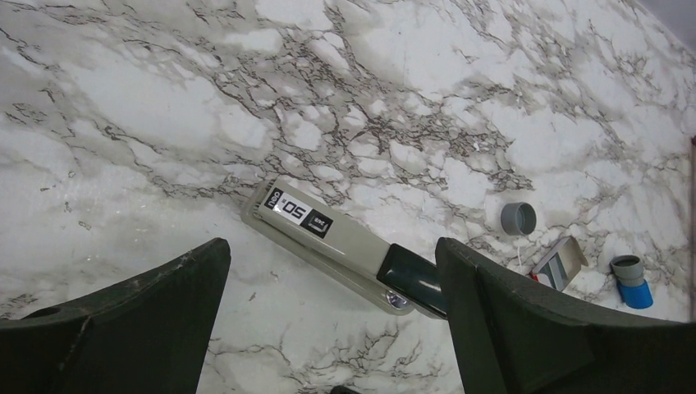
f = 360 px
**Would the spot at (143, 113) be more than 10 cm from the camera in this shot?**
Yep.

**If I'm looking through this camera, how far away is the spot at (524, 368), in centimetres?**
7.9

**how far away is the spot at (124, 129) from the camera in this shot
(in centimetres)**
20.4

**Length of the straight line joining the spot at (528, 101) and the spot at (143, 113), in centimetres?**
36.5

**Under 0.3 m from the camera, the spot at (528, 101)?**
Nope.

